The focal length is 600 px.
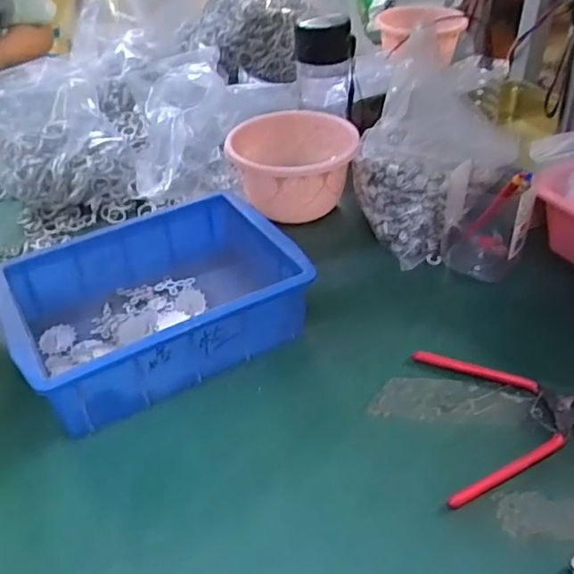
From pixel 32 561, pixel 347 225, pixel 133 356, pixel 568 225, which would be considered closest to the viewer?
pixel 32 561

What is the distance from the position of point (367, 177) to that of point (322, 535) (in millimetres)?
364

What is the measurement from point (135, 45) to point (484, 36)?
152.5 centimetres

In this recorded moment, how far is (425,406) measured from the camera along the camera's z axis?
47.8 centimetres

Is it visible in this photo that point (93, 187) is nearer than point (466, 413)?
No

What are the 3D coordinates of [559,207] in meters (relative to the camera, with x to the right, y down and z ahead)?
(0.254, -0.074, 0.560)

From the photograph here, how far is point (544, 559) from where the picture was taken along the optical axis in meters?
0.38

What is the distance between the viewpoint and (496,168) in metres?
0.60

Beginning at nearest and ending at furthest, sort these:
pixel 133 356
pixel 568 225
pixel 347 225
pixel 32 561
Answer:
pixel 32 561
pixel 133 356
pixel 568 225
pixel 347 225

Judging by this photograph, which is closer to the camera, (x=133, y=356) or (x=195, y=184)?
(x=133, y=356)

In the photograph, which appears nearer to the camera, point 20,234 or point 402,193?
point 402,193

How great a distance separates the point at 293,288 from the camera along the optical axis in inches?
19.64

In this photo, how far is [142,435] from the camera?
47.6 cm

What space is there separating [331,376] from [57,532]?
23.4 cm

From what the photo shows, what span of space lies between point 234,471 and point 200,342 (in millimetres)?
105

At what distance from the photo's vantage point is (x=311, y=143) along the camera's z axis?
0.71 metres

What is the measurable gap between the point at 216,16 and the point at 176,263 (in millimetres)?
446

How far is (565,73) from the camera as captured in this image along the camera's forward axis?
66.4cm

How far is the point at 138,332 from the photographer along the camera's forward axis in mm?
547

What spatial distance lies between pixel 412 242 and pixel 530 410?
8.36 inches

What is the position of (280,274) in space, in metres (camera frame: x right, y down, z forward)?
(-0.006, -0.012, 0.556)

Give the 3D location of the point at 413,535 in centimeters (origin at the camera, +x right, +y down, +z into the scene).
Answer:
(8.3, 16.4, 39.7)

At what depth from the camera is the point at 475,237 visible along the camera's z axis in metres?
0.60
